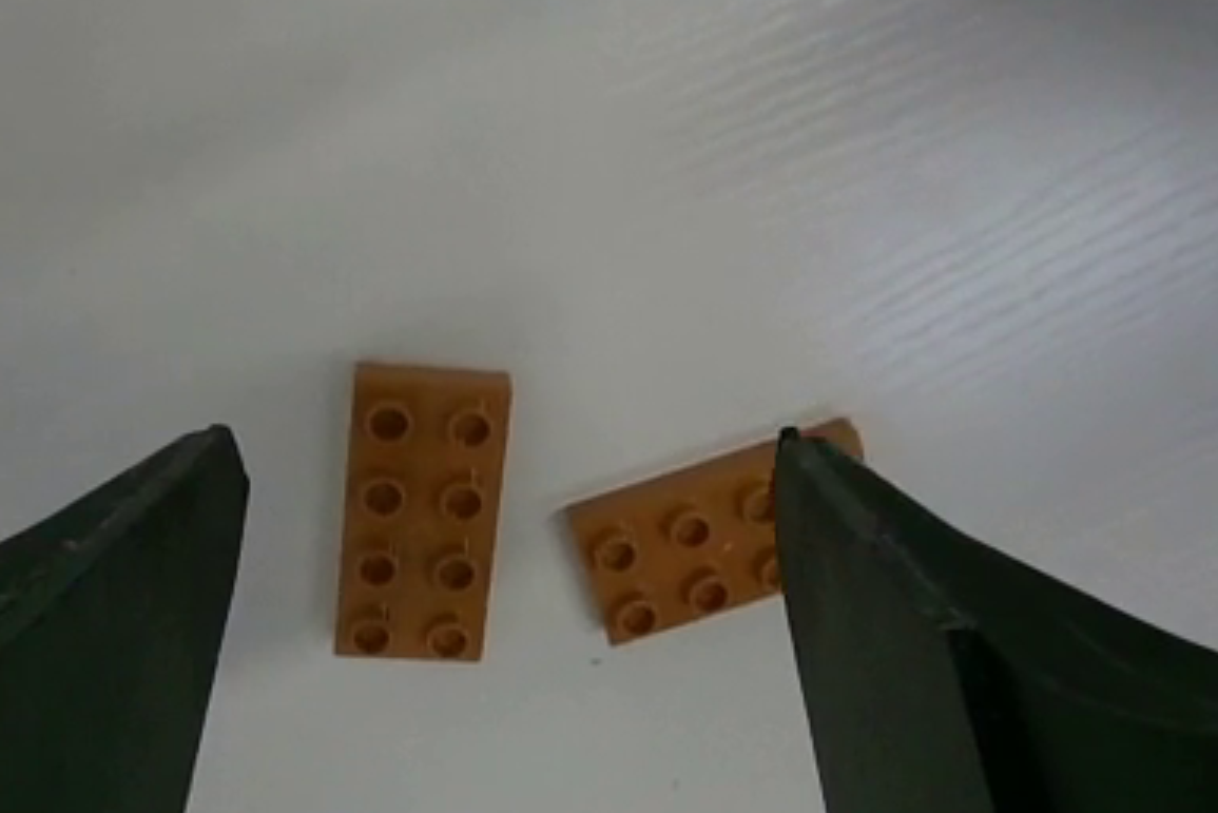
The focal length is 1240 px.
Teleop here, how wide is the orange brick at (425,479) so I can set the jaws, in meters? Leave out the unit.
0.030
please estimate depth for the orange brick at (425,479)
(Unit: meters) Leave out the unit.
0.252
